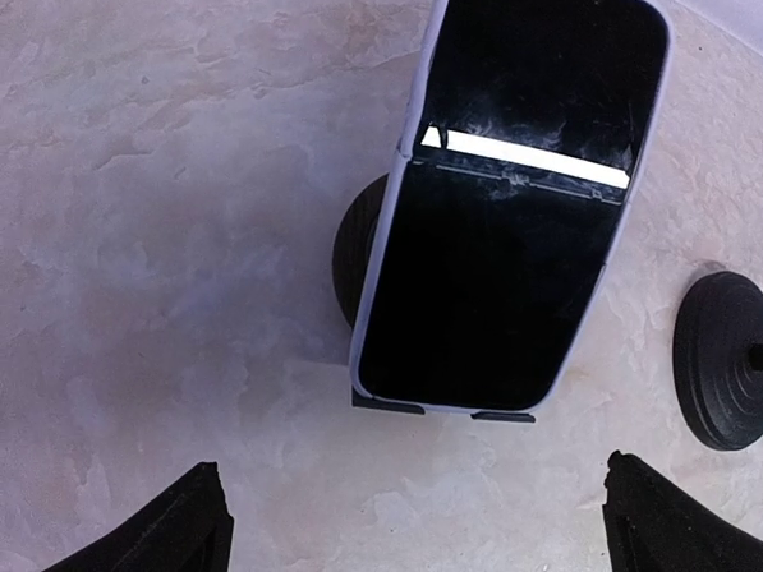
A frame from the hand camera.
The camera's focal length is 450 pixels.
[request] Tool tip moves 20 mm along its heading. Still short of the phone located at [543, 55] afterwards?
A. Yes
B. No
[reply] A. Yes
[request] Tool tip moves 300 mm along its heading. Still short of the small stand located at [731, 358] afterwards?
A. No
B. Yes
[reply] A. No
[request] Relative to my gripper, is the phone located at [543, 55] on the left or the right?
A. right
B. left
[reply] A. right
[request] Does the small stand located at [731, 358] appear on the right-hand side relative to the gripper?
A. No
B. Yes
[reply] B. Yes
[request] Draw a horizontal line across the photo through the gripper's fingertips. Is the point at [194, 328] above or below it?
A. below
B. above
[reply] B. above
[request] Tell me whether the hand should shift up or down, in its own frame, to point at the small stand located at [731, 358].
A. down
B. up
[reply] A. down
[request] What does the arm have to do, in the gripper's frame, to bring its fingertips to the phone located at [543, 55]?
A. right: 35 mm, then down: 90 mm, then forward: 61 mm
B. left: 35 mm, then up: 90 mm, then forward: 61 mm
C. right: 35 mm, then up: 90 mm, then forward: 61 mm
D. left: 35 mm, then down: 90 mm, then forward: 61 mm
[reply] C. right: 35 mm, then up: 90 mm, then forward: 61 mm
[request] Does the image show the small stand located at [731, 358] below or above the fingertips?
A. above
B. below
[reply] A. above
